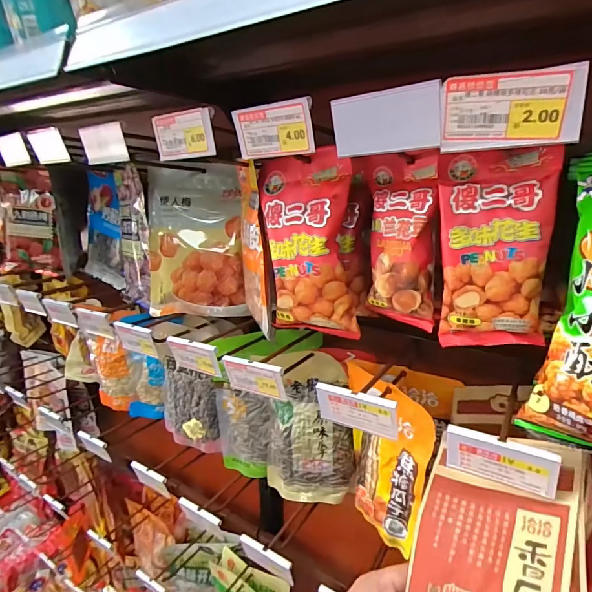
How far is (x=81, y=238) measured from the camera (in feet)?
2.68

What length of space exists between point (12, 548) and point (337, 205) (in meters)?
1.78

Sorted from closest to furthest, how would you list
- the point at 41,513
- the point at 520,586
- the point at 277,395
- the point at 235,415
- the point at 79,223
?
the point at 520,586, the point at 277,395, the point at 235,415, the point at 79,223, the point at 41,513

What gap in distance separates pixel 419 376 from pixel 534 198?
0.908 feet

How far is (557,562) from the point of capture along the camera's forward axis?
27.9cm

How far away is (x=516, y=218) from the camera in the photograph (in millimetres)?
309

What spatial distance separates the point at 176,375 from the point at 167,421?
3.82 inches

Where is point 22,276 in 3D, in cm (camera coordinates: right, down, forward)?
(-66.1, -4.8, 95.5)

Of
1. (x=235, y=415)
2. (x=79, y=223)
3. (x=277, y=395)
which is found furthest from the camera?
(x=79, y=223)

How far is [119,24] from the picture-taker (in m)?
0.37

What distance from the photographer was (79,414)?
103.7 cm

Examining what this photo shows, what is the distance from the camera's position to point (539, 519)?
0.31 metres

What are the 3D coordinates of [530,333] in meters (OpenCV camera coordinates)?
(0.196, 0.031, 0.329)

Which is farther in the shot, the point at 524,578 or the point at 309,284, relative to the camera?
the point at 309,284

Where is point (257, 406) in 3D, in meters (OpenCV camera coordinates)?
(-0.061, 0.176, 0.630)

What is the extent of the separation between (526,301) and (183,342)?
368 mm

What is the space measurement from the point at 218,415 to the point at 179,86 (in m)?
0.49

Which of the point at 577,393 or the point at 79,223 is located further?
the point at 79,223

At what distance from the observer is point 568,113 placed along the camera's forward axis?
0.769 ft

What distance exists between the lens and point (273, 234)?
0.42 metres

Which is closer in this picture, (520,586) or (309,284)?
(520,586)

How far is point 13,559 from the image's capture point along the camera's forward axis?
1.41 m

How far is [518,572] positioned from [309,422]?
12.41 inches
